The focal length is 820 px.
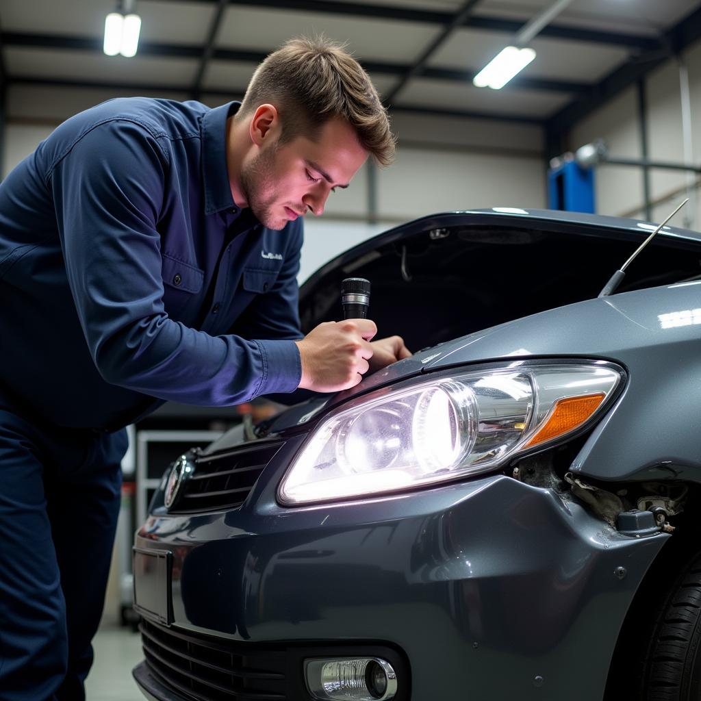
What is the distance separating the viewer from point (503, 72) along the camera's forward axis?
764 cm

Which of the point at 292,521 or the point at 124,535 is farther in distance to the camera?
the point at 124,535

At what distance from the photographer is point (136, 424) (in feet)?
16.0

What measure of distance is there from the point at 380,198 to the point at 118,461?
838 centimetres

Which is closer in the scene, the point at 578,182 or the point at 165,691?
the point at 165,691

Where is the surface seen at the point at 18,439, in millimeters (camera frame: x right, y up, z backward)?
(-550, -148, -1360)

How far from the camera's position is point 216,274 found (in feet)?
5.02

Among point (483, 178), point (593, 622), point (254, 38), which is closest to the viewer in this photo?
point (593, 622)

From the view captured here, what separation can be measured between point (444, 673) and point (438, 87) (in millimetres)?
9142

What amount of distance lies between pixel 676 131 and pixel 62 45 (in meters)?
6.12

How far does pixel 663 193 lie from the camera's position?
836 cm

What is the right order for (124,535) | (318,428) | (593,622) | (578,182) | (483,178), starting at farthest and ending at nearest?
(483,178) → (578,182) → (124,535) → (318,428) → (593,622)

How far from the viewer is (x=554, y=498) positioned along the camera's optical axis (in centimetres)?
96

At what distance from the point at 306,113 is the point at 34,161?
18.2 inches

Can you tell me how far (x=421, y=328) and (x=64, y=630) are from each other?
1.03m

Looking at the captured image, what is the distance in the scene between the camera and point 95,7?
7.47 m

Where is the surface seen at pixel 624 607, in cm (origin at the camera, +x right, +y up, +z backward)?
(32, -30, -95)

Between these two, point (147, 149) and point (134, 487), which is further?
point (134, 487)

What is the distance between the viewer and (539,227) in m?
1.38

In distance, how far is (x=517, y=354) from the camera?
1049 millimetres

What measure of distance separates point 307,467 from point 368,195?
28.9 feet

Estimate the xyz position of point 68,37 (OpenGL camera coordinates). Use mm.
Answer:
(-2774, 3070, -8062)

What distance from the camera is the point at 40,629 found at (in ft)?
4.21
